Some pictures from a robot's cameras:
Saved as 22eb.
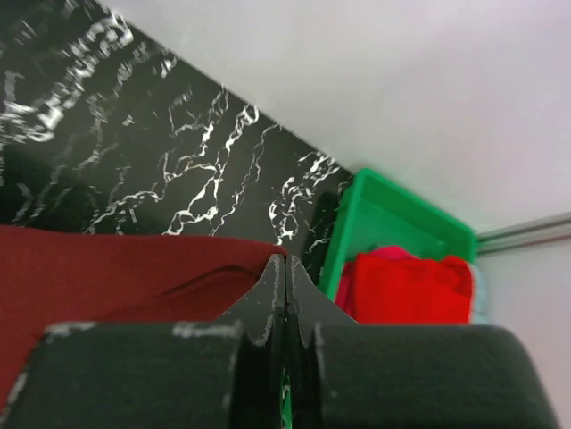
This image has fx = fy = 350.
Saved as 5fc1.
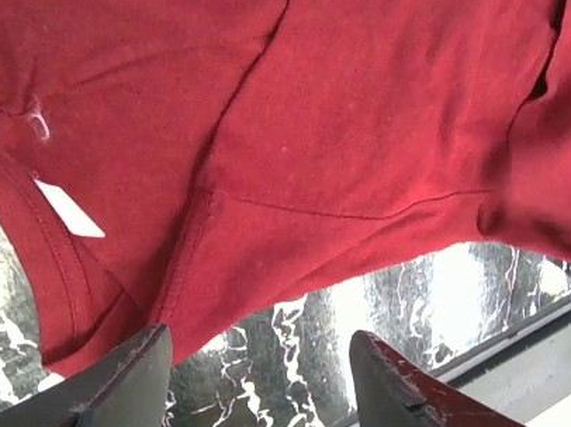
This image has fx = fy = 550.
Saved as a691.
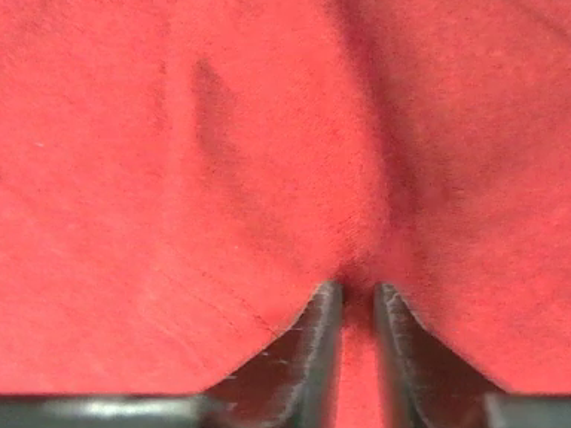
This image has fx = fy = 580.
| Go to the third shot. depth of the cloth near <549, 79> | 6 inches. |
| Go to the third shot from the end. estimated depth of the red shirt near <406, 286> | 18 inches. |
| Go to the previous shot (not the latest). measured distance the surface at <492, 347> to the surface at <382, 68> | 12 inches. |
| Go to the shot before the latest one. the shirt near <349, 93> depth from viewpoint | 11 inches. |
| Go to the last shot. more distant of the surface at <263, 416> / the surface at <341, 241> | The surface at <341, 241>. |
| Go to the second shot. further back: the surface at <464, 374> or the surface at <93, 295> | The surface at <464, 374>. |
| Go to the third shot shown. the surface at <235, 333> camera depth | 7 inches. |
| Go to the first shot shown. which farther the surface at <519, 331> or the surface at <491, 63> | The surface at <519, 331>. |
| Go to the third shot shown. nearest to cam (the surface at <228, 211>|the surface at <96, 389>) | The surface at <228, 211>. |
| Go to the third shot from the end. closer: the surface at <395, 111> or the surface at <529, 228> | The surface at <395, 111>. |
